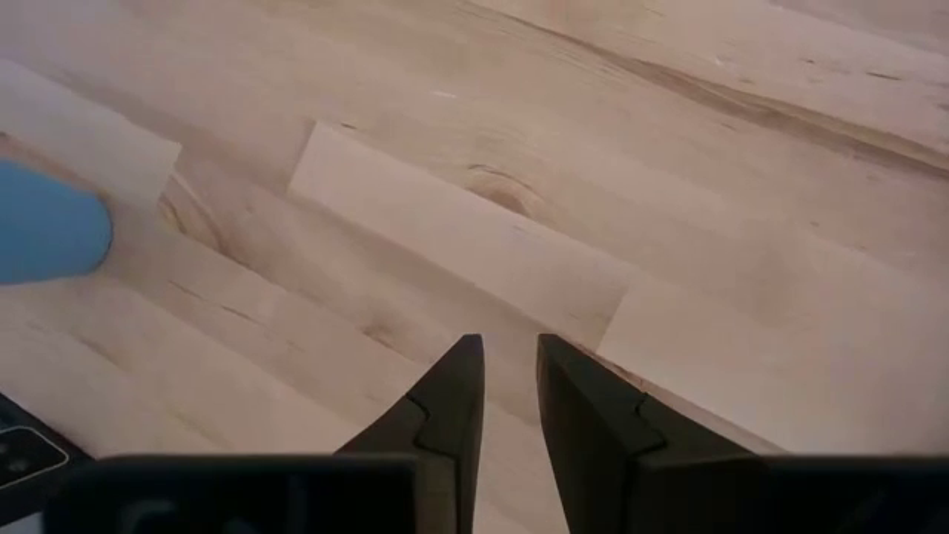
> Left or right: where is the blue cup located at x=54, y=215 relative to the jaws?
Left, I think.
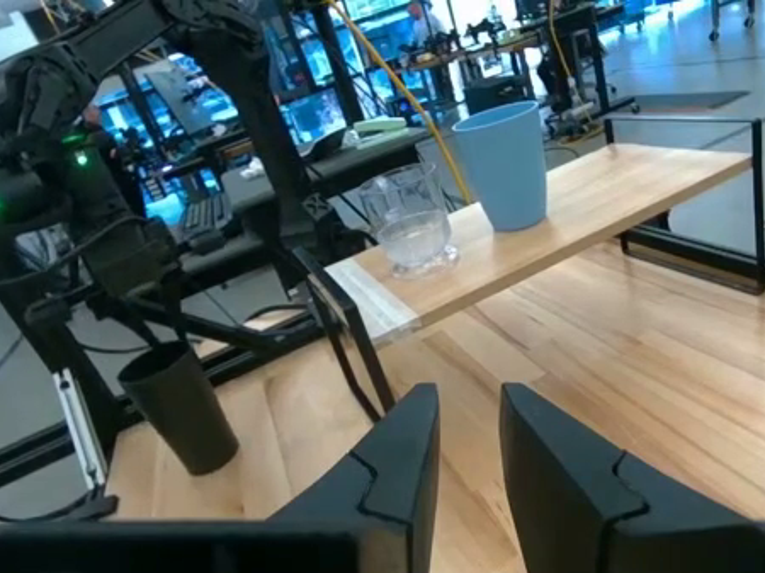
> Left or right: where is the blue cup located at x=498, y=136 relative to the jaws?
Right, I think.
